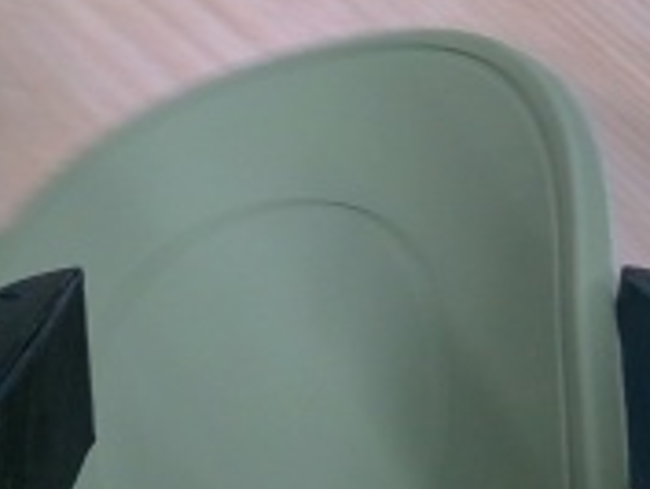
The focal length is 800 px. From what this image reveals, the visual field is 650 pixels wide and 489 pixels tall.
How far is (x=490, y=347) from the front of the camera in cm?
14.4

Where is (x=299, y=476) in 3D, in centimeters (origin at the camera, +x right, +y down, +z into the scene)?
(-0.5, 4.6, 15.6)

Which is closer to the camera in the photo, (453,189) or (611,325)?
(611,325)

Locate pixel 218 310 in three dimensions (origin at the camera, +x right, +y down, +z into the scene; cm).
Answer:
(-2.3, 1.4, 17.3)

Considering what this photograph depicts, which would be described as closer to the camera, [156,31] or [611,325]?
[611,325]

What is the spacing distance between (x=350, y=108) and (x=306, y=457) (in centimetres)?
7.6

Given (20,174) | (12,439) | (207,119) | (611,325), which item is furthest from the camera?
(20,174)

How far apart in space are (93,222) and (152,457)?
59 millimetres

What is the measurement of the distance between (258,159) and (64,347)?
0.102 metres

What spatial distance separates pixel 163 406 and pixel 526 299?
0.261 feet

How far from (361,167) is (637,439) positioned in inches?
3.58

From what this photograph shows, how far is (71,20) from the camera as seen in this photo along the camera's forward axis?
22.8cm

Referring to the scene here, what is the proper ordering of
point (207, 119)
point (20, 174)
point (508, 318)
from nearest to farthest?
point (508, 318) < point (207, 119) < point (20, 174)

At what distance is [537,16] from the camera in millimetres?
198

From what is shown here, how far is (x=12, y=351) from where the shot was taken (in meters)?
0.076

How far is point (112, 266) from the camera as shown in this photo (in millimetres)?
184

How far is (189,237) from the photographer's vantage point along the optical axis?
0.180 meters

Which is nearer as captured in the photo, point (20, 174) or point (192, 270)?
point (192, 270)

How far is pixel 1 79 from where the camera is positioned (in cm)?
22.5

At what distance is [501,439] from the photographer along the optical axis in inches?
5.34

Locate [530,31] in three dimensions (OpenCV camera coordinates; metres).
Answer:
(0.049, -0.051, 0.197)

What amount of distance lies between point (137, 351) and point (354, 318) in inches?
1.94

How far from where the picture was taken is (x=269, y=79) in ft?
0.620
